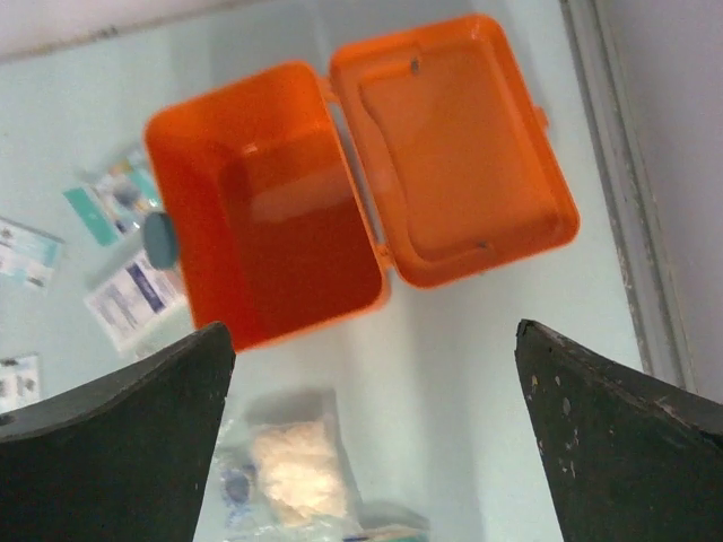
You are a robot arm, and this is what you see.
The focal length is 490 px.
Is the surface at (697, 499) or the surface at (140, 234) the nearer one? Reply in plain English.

Depth-wise, of the surface at (697, 499) and the surface at (140, 234), the nearer is the surface at (697, 499).

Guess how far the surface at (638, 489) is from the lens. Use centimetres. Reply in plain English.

From where the picture was taken, the surface at (638, 489) is about 7.9 cm away.

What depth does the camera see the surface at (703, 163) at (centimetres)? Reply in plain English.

Seen from the camera, the surface at (703, 163) lies at a depth of 39.9 cm.

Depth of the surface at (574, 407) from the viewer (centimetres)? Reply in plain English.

From where the picture was taken, the surface at (574, 407) is about 10.4 cm away.

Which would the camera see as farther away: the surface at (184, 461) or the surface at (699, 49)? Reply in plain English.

Out of the surface at (184, 461) and the surface at (699, 49), the one further from the camera is the surface at (699, 49).

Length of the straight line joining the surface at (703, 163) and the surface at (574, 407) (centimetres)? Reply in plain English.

The real-world distance between the surface at (703, 163) and the surface at (574, 407) is approximately 40.0 cm.

